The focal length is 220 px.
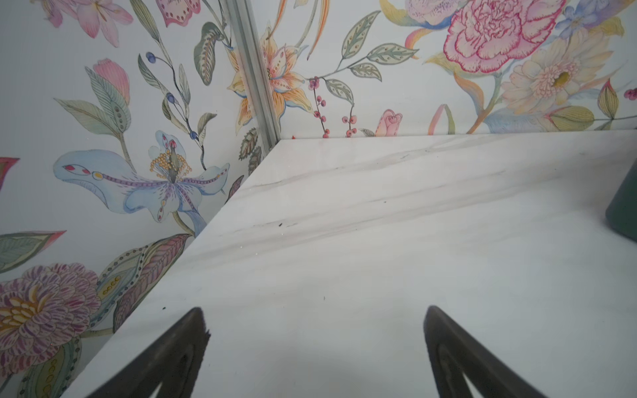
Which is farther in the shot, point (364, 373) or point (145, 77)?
point (145, 77)

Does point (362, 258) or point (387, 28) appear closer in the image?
point (362, 258)

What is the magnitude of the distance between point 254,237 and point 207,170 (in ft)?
0.596

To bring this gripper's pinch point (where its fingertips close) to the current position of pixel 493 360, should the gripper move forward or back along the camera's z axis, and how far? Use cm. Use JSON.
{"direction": "back", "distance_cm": 2.8}

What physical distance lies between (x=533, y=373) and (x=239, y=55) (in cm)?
57.3

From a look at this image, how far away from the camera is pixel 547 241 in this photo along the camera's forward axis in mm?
216

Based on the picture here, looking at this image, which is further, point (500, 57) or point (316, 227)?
point (500, 57)

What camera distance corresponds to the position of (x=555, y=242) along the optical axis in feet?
0.702

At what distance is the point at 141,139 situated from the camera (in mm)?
284

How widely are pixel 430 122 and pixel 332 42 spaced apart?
252 mm

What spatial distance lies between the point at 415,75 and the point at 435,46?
4.9cm

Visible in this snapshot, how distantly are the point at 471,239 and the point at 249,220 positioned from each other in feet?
0.868

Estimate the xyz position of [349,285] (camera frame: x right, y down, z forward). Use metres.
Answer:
(0.031, 0.080, 0.210)

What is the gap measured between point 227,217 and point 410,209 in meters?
0.249

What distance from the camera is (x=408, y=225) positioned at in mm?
258

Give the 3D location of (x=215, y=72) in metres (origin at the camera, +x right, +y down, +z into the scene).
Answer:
(-0.180, -0.201, 0.397)

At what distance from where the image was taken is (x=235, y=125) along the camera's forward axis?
0.453 meters

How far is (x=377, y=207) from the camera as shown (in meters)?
0.290

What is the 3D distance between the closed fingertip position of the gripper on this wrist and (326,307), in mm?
111

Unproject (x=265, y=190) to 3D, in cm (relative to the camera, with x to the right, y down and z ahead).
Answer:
(-8.1, -0.5, 35.8)

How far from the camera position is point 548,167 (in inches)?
11.99

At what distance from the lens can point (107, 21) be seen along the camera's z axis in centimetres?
24.3

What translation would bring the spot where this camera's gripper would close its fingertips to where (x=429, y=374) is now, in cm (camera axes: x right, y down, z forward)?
(7.7, 6.3, 5.6)

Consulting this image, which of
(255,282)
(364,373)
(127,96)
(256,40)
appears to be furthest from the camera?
(256,40)

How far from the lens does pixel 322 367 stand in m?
0.162

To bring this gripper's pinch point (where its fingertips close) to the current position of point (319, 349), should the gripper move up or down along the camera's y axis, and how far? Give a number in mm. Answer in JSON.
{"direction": "down", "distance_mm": 61}

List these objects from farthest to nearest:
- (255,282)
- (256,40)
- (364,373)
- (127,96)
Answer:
(256,40)
(127,96)
(255,282)
(364,373)
